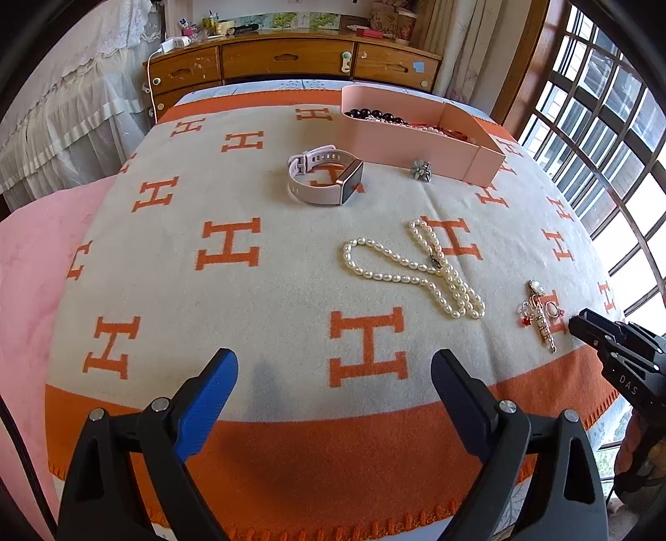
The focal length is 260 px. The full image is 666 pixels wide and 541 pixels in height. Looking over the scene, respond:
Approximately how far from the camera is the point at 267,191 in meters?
0.200

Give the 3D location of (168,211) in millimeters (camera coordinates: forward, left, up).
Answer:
(183, 141, 61)

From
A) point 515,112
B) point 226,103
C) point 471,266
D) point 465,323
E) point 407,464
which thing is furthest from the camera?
point 515,112

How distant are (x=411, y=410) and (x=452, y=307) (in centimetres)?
7.5

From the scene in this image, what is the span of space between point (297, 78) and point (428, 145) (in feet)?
2.894

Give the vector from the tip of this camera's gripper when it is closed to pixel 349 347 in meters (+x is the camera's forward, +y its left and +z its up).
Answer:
(0.012, -0.010, -0.002)

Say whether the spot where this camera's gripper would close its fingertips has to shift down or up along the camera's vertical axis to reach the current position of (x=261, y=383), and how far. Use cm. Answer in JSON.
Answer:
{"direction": "down", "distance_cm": 2.0}

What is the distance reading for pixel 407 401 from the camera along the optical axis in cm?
12.9

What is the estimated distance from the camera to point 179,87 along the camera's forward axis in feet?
2.157

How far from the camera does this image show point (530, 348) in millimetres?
148

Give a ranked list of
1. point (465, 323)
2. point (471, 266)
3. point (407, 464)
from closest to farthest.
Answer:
point (407, 464), point (465, 323), point (471, 266)

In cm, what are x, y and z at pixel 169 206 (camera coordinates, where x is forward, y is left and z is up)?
(18.6, 14.3, 6.7)

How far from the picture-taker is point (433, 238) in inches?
7.39

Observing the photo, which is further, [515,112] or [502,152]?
[515,112]

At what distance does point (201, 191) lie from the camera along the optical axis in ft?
0.646

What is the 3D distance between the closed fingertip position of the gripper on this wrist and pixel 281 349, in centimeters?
2.9

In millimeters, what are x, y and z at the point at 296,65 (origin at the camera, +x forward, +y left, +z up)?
(690, 129, 803)

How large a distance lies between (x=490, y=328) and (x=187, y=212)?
9.86 inches

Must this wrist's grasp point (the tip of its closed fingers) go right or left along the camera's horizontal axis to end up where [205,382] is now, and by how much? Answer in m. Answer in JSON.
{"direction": "left", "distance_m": 0.048}

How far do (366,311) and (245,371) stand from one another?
8.0 centimetres

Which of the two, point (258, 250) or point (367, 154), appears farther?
point (367, 154)

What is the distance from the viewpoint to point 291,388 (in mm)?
128

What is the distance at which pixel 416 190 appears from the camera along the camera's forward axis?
0.218 metres

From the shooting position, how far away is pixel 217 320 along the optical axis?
143 millimetres

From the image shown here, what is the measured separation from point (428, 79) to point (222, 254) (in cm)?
108.2

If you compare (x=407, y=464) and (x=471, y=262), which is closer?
(x=407, y=464)

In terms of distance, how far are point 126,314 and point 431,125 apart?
16.16 inches
